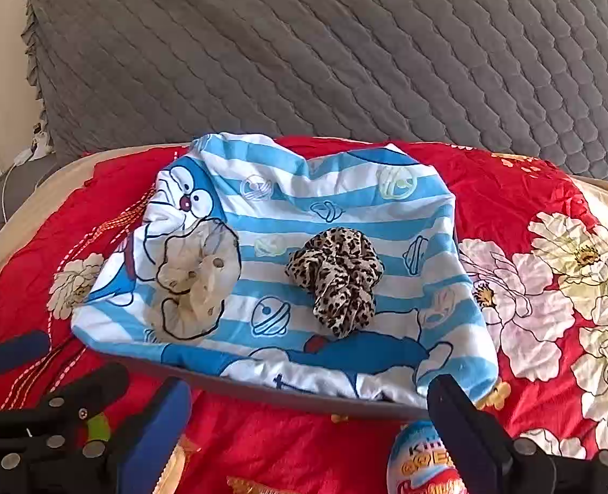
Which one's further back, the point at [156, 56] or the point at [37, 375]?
The farther one is the point at [156, 56].
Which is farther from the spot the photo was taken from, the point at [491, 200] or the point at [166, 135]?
The point at [166, 135] is the more distant one.
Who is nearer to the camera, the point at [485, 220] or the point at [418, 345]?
The point at [418, 345].
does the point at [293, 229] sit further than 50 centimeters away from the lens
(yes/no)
no
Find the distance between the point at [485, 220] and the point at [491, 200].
4.1 centimeters or so.
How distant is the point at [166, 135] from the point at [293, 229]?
roughly 41.8 centimeters
